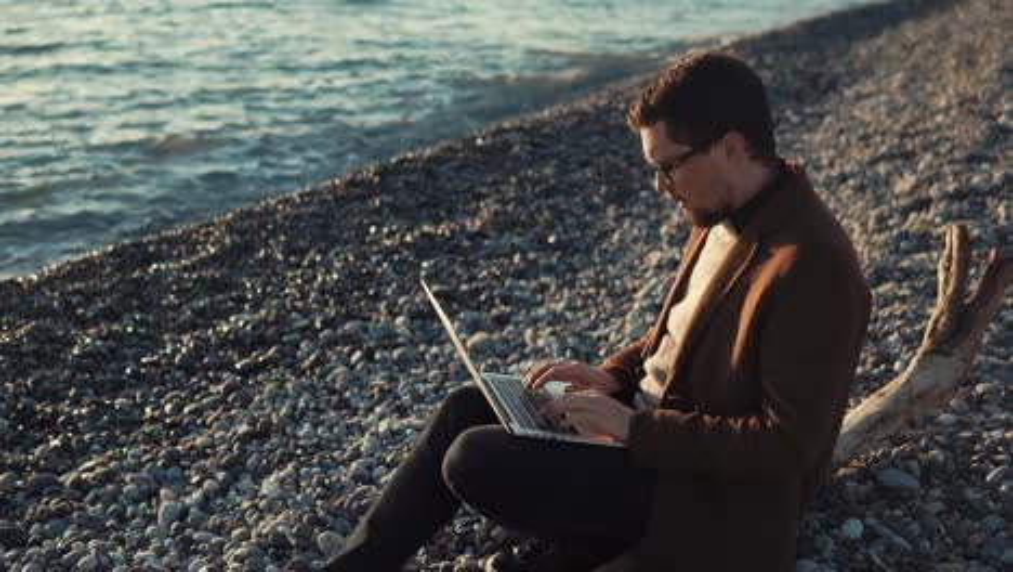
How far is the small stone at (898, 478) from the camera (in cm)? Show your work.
Edge pixels: (876, 476), (919, 482)
Physical size ≈ 18.4 cm
Size in the image = √((919 - 876)² + (482 - 476)²) = 43 px
Focal length ≈ 1250 px
Depth = focal length × physical size / size in the image = 1250 × 18.4 / 43 = 534.9 cm
